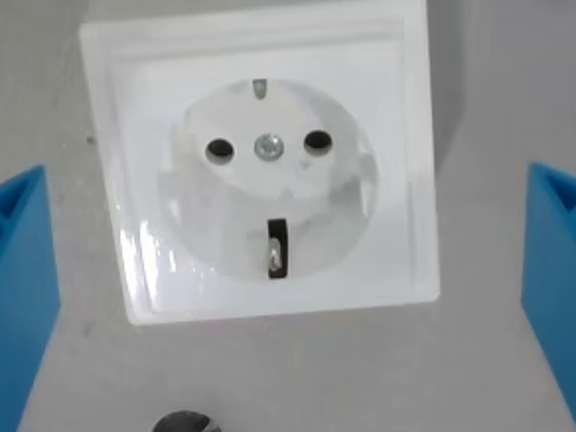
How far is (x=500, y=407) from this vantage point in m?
0.296

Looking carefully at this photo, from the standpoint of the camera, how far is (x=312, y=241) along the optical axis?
232 mm

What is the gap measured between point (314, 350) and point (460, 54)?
81 millimetres

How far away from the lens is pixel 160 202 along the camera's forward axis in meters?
0.224

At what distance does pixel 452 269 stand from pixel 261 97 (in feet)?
0.275

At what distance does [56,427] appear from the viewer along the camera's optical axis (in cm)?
30.1

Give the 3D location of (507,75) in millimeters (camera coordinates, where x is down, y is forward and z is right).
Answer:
(-30, 259, 48)

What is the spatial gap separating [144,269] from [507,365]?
0.105 metres

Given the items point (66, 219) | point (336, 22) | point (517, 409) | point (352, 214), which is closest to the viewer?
point (336, 22)

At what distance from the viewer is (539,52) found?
0.256 metres

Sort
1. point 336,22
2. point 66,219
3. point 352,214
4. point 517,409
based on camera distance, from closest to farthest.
point 336,22
point 352,214
point 66,219
point 517,409

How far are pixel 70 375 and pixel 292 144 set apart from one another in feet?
0.336

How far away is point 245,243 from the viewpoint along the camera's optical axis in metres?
0.232

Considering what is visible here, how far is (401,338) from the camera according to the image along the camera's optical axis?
0.288 metres

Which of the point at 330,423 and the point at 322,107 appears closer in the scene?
the point at 322,107

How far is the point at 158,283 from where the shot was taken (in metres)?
0.230

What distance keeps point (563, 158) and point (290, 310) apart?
7.6 centimetres

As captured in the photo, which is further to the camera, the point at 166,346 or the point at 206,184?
the point at 166,346

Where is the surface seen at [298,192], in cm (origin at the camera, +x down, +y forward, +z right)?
(-0.5, 23.2, 0.2)

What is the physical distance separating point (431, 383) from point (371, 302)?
0.069 metres

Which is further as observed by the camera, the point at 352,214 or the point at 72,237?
the point at 72,237

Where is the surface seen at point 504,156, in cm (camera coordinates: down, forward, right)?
(-1.3, 26.7, 4.8)

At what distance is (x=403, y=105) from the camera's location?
0.692 ft
